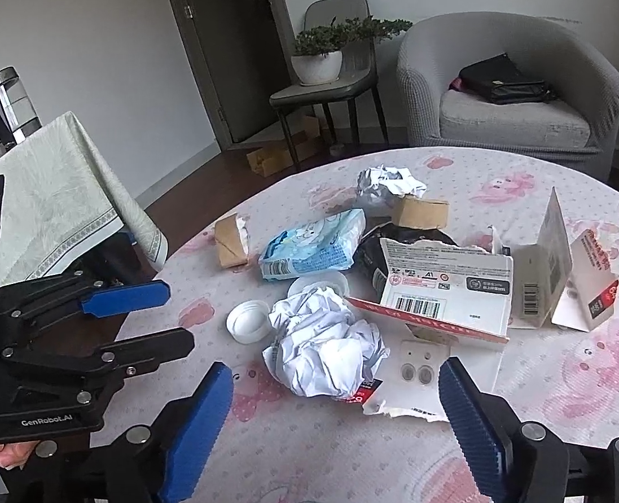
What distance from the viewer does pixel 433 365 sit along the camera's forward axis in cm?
16.3

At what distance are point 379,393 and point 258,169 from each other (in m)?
1.816

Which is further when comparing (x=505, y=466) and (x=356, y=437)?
(x=356, y=437)

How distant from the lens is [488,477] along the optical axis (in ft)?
0.203

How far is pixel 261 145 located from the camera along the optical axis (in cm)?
230.9

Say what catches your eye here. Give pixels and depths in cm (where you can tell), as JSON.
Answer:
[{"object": "crumpled white paper ball", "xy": [321, 345], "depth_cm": 15.2}, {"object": "cloth-covered side table", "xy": [53, 189], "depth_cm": 55.8}, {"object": "foil wad", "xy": [386, 181], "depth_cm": 24.8}, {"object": "blue tissue pack", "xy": [314, 244]}, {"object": "cardboard tape roll", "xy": [230, 241], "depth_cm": 27.6}]

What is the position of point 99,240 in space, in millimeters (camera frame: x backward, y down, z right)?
(-646, -30, -450)

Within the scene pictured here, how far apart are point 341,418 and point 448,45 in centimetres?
140.1

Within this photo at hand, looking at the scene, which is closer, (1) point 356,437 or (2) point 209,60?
(1) point 356,437

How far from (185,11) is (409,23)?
1.601 meters

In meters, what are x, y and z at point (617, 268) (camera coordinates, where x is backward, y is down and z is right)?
(-0.173, 0.008, 0.216)

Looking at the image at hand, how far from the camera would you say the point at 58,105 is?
1.418 metres

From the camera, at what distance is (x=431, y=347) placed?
166 mm

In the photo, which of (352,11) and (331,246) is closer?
(331,246)

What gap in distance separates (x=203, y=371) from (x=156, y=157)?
217.2 cm

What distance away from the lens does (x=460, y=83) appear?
3.723ft

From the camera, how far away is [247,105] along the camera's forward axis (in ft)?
8.232

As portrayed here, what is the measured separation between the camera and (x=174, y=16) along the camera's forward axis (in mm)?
1849
